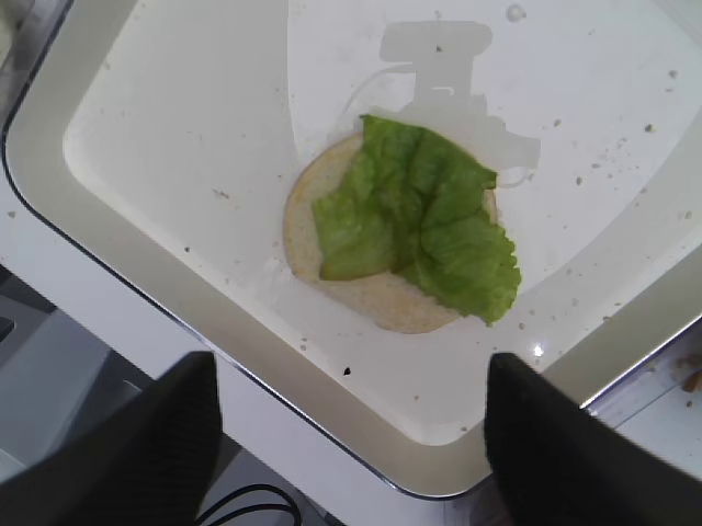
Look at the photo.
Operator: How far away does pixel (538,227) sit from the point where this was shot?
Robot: About 22.3 centimetres
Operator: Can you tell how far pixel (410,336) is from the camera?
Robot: About 25.0 centimetres
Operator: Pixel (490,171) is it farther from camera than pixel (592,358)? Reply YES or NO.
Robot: NO
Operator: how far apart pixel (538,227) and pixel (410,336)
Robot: About 7.6 centimetres
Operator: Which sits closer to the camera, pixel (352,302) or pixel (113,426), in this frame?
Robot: Pixel (113,426)
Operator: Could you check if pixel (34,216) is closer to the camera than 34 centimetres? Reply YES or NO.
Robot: YES
